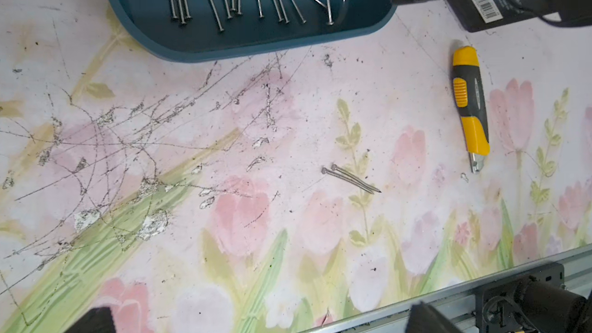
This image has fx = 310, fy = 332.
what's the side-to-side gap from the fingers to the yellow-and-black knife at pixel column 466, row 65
Right 25.1 cm
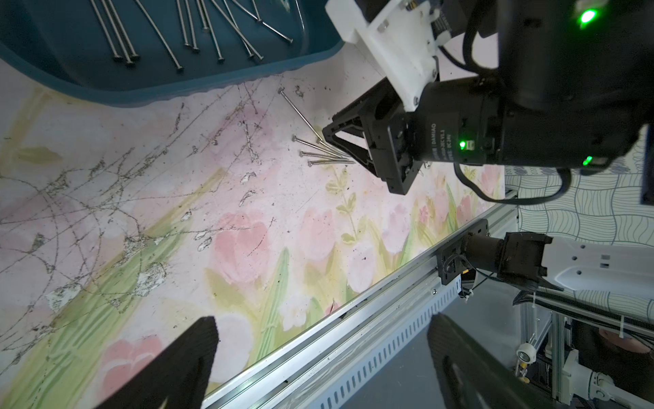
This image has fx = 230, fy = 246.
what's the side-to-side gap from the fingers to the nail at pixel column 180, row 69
Left 12.2 cm
